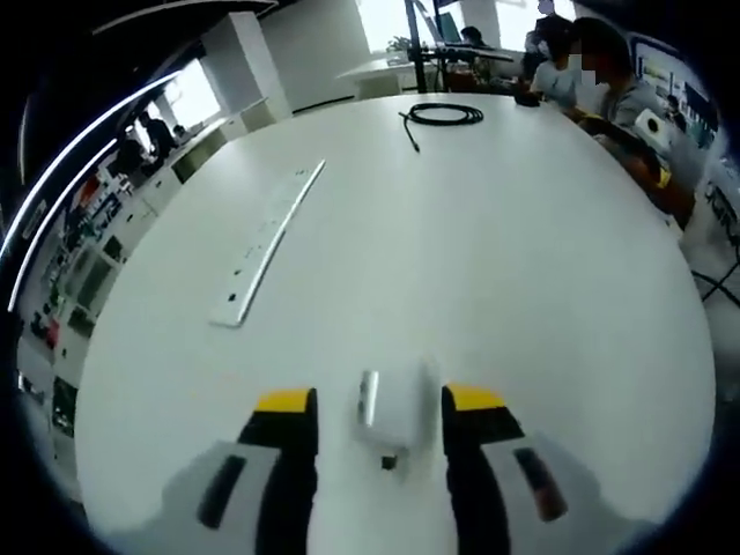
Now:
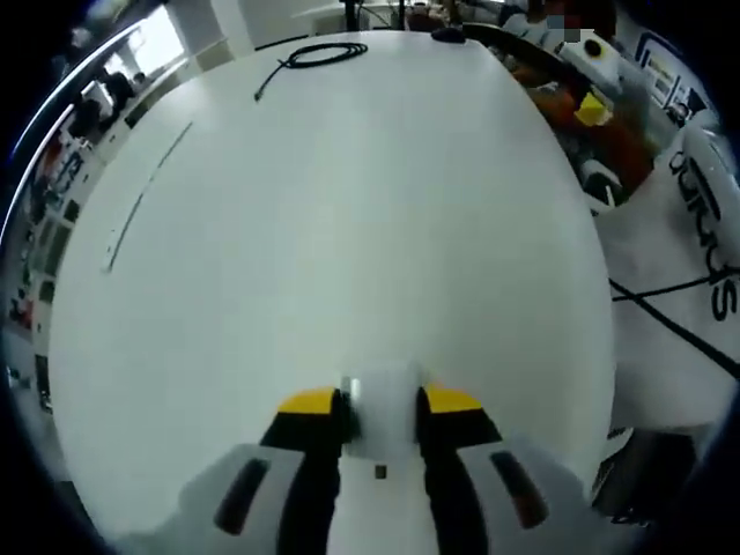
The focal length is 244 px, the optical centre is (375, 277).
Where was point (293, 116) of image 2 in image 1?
[487, 178]
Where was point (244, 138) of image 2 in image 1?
[445, 191]
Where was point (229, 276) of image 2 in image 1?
[535, 338]
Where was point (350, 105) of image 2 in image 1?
[533, 176]
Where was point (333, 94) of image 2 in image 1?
[505, 161]
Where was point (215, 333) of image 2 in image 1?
[538, 398]
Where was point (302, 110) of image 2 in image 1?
[491, 173]
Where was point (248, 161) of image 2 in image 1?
[476, 218]
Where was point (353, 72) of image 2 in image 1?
[499, 139]
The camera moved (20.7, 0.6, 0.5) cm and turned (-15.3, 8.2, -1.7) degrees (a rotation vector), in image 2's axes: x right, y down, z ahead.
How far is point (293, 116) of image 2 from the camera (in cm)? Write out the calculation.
In image 1: (487, 178)
Lens distortion: too large to triangulate
Depth ~ 23.4 cm
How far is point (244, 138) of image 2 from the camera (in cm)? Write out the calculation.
In image 1: (445, 191)
Lens distortion: too large to triangulate
Depth ~ 22.8 cm
